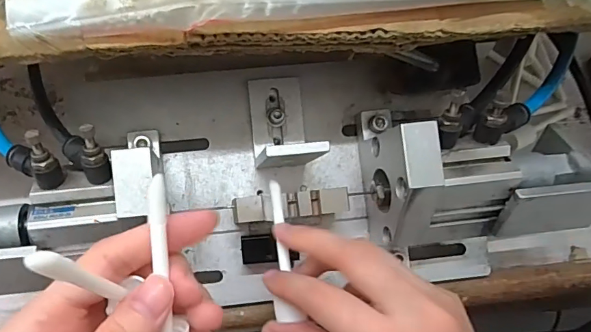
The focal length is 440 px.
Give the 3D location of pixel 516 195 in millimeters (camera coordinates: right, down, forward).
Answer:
(121, 17, 263)

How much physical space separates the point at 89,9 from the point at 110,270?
0.412 feet

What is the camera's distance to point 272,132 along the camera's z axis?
299 millimetres

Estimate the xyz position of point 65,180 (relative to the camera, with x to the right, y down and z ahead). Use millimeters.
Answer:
(-126, 7, 222)

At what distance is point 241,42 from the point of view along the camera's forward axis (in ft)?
0.716

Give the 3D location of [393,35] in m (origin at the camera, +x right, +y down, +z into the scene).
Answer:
(0.048, -0.066, 0.236)

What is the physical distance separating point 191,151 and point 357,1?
0.460 ft

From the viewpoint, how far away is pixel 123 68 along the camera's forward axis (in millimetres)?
294

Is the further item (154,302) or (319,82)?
(319,82)

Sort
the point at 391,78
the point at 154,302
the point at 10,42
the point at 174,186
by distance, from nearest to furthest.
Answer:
the point at 154,302 → the point at 10,42 → the point at 174,186 → the point at 391,78

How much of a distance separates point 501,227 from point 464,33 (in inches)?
4.55

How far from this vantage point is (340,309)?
0.654 ft

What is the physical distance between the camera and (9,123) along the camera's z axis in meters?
0.329

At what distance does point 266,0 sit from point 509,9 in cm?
12.7

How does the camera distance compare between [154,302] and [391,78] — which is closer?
[154,302]

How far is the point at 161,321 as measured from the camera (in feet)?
0.502

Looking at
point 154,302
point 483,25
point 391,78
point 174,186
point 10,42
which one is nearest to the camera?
point 154,302

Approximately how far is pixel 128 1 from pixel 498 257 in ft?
1.008

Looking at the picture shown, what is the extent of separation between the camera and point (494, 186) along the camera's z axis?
26.3 cm

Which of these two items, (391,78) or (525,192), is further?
(391,78)

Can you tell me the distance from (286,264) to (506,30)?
0.169m

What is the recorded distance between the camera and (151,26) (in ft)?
0.666

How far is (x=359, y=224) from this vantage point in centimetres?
31.1
